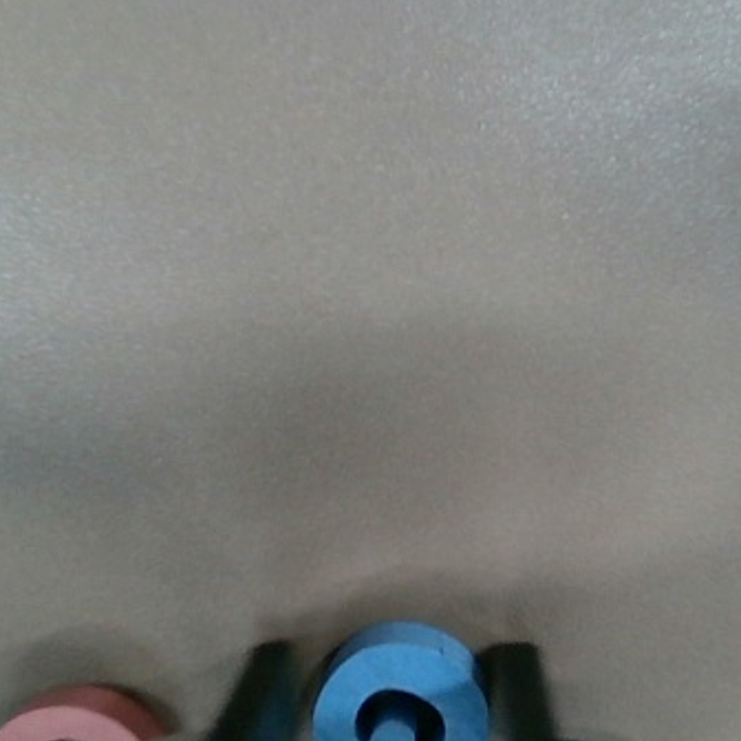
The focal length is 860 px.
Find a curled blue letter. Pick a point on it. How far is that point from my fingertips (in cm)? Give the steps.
Where the fingertips would meet: at (394, 689), depth ≈ 16.4 cm
Curled blue letter: at (400, 715), depth ≈ 14.9 cm
Ahead = object depth - fingertip depth = 14.9 - 16.4 = -1.5 cm
Right of the fingertips ≈ 0.2 cm
Down from the fingertips ≈ -0.1 cm
Distance = √(ahead² + right² + down²) = √((-1.5)² + 0.2² + (-0.1)²) = 1.5 cm
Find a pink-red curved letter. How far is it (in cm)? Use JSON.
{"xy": [78, 728], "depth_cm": 14.8}
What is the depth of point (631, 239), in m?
0.142
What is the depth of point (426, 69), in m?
0.138
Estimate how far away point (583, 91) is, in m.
0.138
